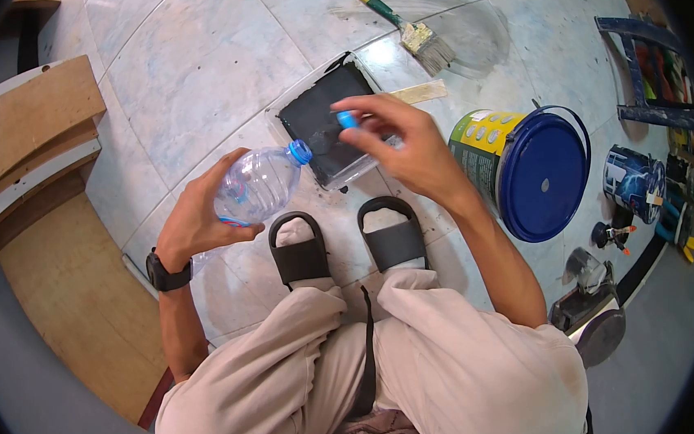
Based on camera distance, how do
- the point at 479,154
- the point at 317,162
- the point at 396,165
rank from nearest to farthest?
the point at 396,165, the point at 479,154, the point at 317,162

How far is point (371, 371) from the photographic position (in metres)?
0.317

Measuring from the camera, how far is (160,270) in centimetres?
23.9

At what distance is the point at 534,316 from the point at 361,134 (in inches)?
12.22

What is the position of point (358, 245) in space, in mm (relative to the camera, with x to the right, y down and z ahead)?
(23, 58, 506)

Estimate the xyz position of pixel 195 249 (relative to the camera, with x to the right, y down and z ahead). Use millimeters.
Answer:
(-181, 39, 263)

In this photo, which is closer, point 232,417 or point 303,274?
point 232,417

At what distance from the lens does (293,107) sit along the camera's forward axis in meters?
0.376

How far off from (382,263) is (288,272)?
0.186 m

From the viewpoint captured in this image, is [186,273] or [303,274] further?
[303,274]

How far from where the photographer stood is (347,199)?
0.467 meters

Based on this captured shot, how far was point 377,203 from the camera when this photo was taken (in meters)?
0.461

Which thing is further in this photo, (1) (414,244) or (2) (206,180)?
(1) (414,244)

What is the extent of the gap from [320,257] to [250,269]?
0.581 ft

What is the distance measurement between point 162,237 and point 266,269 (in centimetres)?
29.9

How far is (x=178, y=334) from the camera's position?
0.265m

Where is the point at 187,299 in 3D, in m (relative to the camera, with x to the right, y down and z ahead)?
(-0.216, 0.114, 0.281)

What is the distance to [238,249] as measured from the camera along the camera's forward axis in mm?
505

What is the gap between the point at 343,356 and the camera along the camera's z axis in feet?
1.082

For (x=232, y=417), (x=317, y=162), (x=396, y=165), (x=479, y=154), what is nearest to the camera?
(x=232, y=417)

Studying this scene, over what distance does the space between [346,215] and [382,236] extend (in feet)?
0.264

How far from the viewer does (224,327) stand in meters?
0.597

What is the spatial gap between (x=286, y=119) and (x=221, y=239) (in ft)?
0.721
